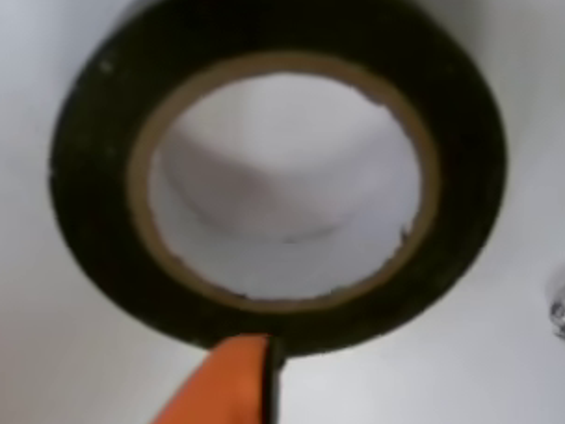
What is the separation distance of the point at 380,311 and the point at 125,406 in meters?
0.060

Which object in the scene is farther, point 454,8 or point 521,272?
point 521,272

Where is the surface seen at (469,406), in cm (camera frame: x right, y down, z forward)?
(4.2, 4.3, 13.9)

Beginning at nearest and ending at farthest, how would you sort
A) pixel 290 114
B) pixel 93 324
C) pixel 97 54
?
pixel 97 54 → pixel 290 114 → pixel 93 324

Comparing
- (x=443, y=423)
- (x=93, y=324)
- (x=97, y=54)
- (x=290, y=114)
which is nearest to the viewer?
(x=97, y=54)

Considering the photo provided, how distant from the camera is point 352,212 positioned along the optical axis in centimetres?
10.9

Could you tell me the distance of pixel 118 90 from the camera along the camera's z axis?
0.263ft

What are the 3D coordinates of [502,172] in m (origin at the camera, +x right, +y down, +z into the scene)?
(0.032, -0.006, 0.089)

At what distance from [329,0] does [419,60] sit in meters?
0.014

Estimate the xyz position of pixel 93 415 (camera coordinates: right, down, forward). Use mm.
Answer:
(-37, 41, 133)

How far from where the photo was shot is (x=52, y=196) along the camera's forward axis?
0.290ft

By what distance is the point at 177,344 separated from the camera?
0.405 ft

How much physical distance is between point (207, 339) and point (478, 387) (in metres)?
0.066

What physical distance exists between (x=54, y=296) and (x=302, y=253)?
44 mm

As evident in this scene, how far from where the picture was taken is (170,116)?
82 millimetres

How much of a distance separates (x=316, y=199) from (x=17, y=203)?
4.8cm

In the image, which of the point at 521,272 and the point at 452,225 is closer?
the point at 452,225

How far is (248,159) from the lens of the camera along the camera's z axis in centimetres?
10.3

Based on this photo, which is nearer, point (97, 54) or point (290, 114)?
point (97, 54)

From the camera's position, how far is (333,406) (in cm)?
13.6

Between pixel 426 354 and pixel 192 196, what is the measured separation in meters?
0.059

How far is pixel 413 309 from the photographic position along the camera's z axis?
10.1 cm

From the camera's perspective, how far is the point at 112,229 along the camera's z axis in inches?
3.59
